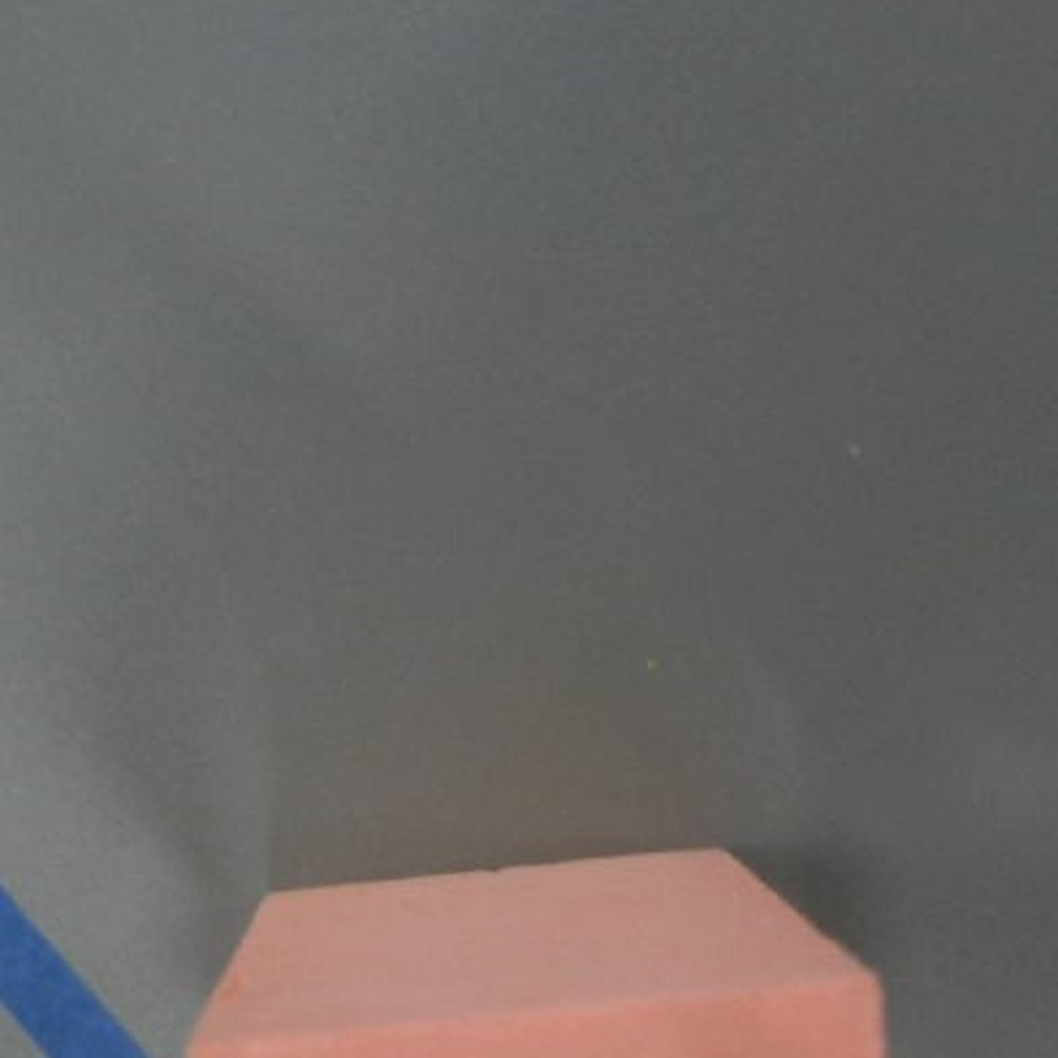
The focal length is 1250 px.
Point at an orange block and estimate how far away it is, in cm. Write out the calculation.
Location: (643, 991)
Edge pixels: (217, 991), (878, 991)
Apparent span = 878 - 217 = 661 px
True span ≈ 6.6 cm
Depth = focal length × true span / apparent span = 1250 × 6.6 / 661 = 12.5 cm
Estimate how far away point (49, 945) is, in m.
0.173
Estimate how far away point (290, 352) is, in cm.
18.0
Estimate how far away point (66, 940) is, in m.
0.173
